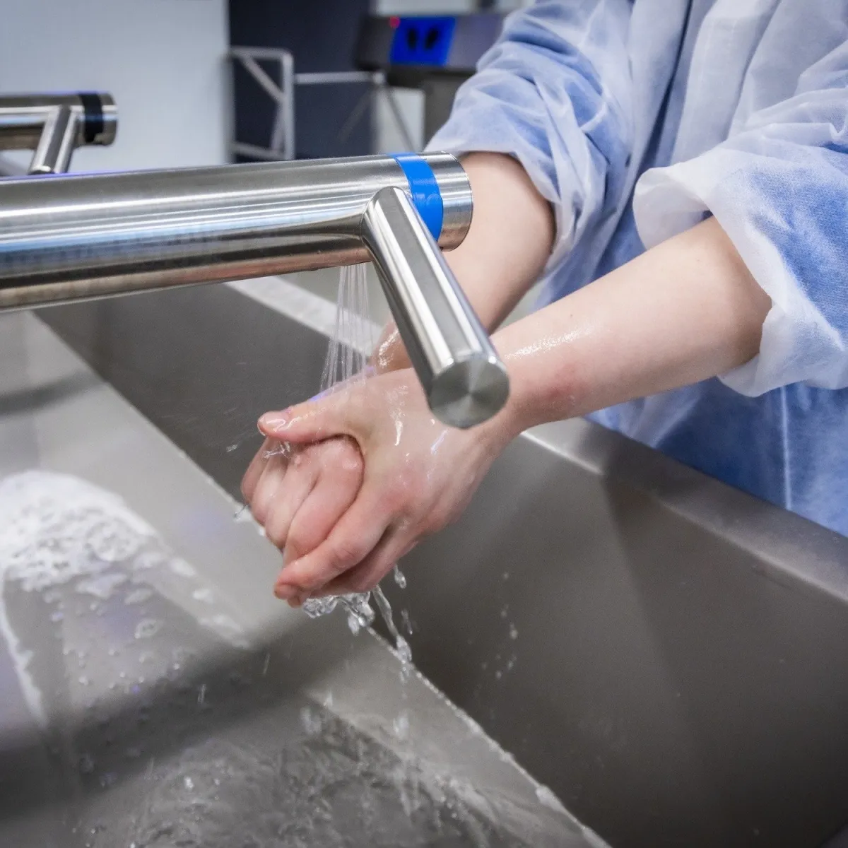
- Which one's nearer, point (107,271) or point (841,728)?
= point (107,271)
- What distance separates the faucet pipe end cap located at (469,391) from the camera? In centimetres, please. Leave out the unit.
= 54.1
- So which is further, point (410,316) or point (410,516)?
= point (410,516)
